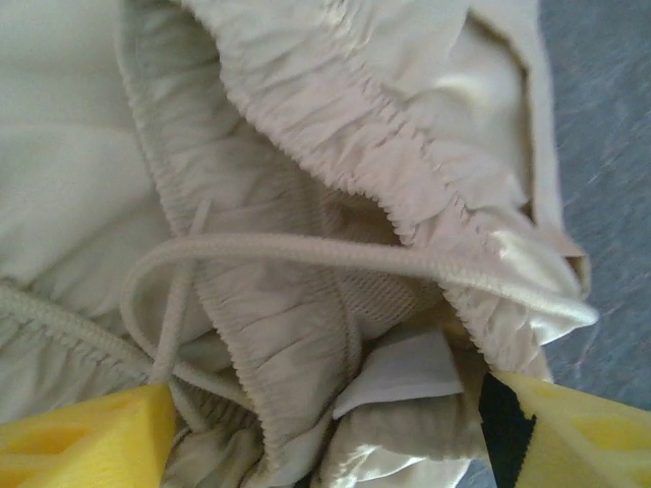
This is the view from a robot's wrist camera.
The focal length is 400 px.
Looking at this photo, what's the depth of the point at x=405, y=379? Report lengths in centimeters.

9.9 cm

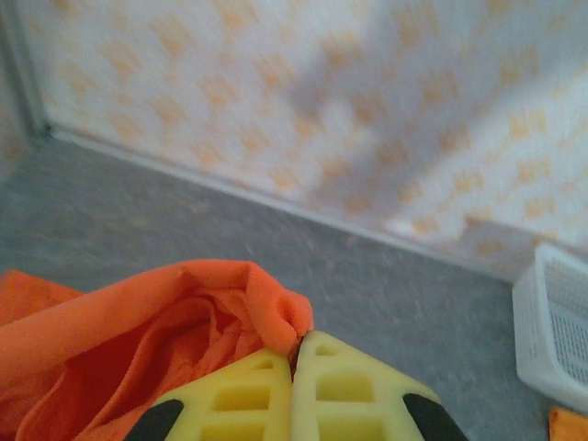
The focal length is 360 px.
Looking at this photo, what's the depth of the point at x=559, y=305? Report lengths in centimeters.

70.2 cm

